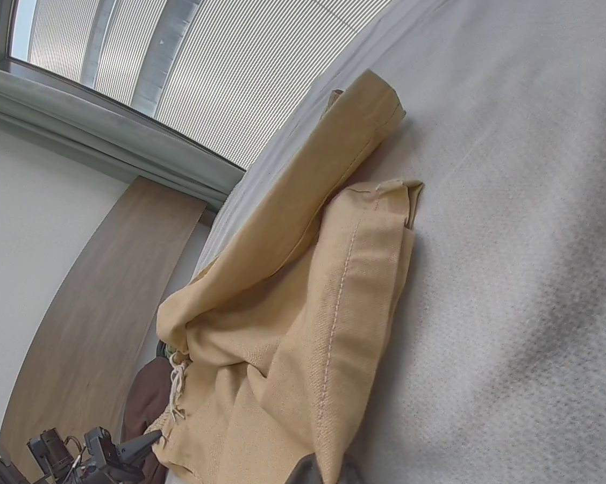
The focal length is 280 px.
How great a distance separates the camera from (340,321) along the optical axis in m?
0.091

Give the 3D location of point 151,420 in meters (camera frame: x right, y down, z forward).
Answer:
(-0.281, 0.300, 0.395)

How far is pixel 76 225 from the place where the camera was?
1.103 metres

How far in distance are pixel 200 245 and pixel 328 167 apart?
4.135 feet

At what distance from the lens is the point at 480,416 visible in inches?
2.13

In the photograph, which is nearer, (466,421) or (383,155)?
(466,421)

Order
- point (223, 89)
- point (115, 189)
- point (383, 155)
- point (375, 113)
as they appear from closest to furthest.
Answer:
point (375, 113)
point (383, 155)
point (223, 89)
point (115, 189)

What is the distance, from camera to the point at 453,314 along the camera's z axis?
0.259ft

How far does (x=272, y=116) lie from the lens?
123.4cm

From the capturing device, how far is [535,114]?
8.5 centimetres

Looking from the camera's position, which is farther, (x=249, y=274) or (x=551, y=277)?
(x=249, y=274)

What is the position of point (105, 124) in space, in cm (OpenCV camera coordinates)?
(-88.1, -56.8, 111.4)

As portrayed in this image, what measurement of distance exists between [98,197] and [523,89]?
1.606 meters

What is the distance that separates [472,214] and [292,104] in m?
1.249

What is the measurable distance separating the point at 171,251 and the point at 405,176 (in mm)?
1241

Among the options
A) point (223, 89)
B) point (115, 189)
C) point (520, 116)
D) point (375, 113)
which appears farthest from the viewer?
point (115, 189)

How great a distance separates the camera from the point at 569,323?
47mm

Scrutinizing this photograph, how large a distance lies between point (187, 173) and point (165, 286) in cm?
54.8

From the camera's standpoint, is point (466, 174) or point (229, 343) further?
point (229, 343)

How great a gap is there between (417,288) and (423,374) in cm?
3.3

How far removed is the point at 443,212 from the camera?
0.106 meters

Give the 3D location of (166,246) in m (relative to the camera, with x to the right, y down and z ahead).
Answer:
(-0.612, 0.000, 1.203)

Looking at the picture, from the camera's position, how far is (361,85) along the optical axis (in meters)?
0.152
